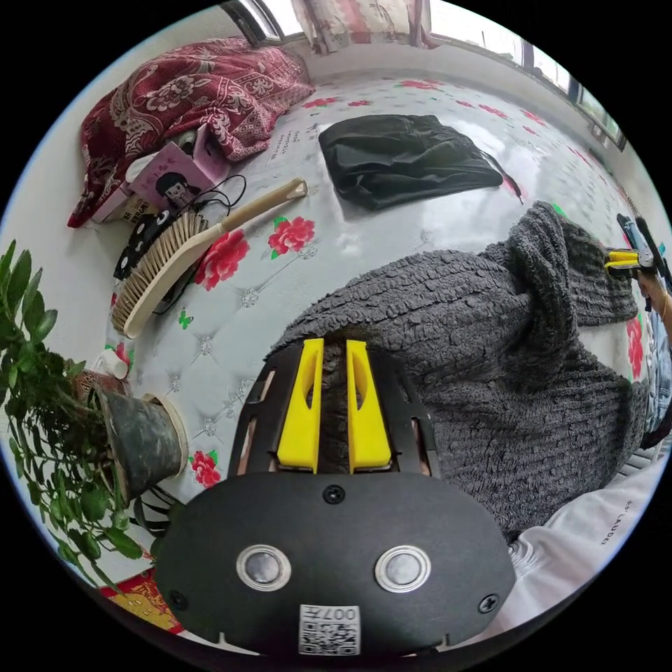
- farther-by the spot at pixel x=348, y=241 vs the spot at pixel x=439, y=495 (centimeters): 24.7
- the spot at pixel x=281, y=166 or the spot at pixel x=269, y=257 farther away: spot at pixel x=281, y=166
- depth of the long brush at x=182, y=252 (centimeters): 28.5
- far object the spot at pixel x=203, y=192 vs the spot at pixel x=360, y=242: spot at pixel x=203, y=192
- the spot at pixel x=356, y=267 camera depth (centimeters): 28.1
